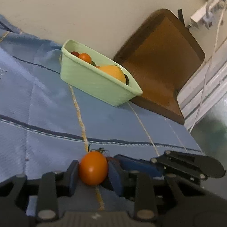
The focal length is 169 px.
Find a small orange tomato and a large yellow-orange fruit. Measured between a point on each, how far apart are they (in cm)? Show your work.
Small orange tomato: at (92, 170), depth: about 14.3 cm
Large yellow-orange fruit: at (114, 72), depth: about 29.4 cm
Gap across the image: about 14.1 cm
Depth gap = 29.4 - 14.3 = 15.1 cm
Distance = sqrt(gap across the image^2 + depth gap^2) = sqrt(14.1^2 + 15.1^2) = 20.7 cm
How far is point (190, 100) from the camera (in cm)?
67.0
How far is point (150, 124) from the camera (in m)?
0.373
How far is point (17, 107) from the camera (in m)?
0.181
